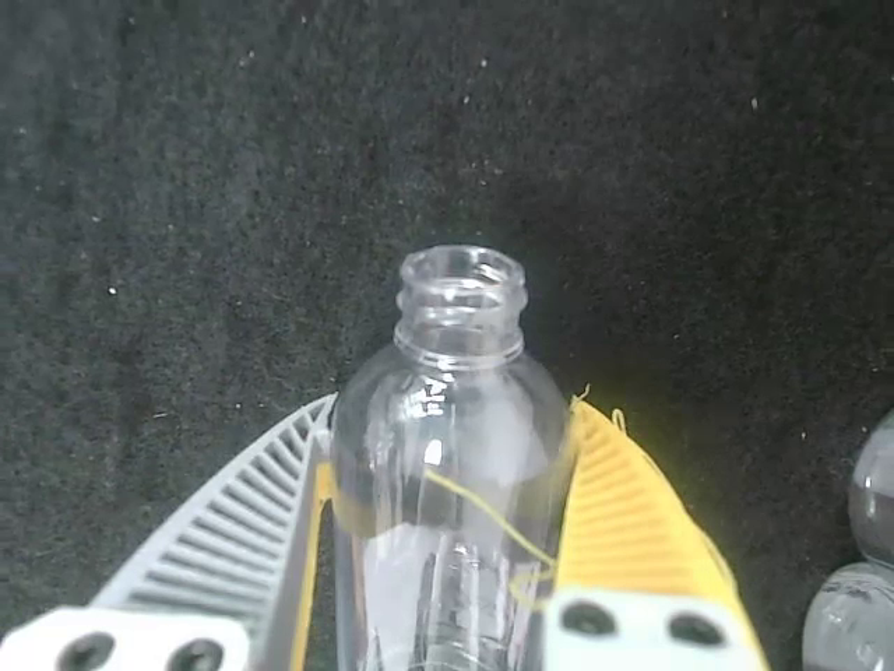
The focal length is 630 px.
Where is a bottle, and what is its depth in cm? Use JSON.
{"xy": [454, 460], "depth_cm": 10.1}
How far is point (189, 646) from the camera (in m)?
0.070
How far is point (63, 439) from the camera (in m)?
0.140
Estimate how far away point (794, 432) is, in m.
0.141
